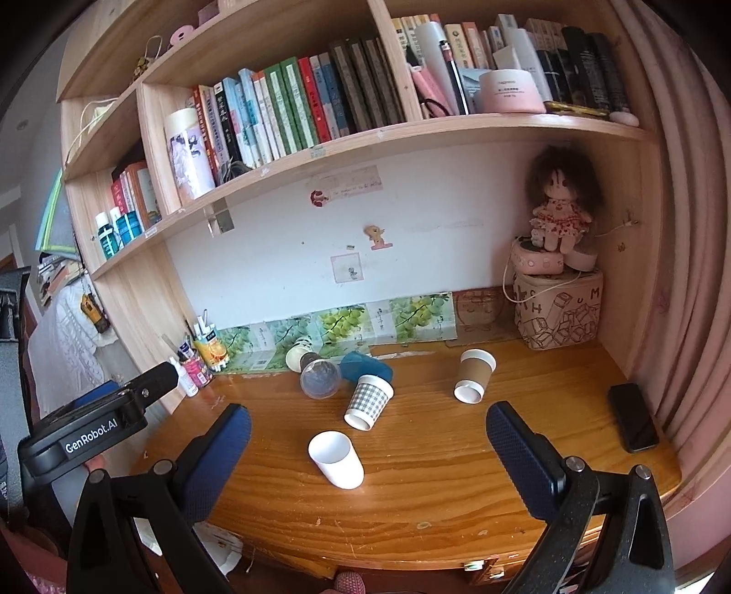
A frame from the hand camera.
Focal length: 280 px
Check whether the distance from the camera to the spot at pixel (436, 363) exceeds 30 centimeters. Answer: yes
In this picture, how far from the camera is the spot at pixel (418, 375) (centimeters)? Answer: 58.3 centimeters
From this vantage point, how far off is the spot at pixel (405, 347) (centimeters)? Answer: 68.6 centimeters
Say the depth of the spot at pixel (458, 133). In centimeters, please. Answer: 27.7 centimeters
